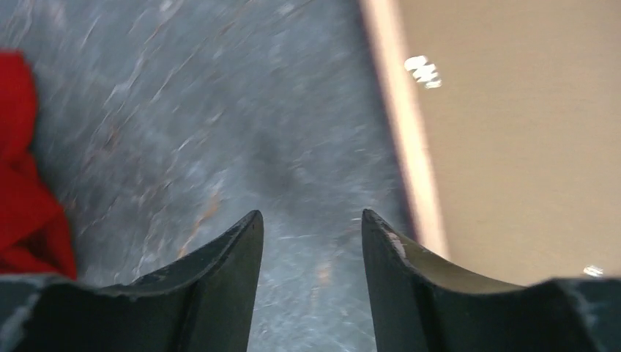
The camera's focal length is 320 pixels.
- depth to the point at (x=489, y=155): 9 inches
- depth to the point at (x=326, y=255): 10 inches
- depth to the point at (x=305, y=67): 8 inches
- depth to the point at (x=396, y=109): 9 inches
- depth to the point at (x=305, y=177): 9 inches
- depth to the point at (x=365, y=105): 9 inches
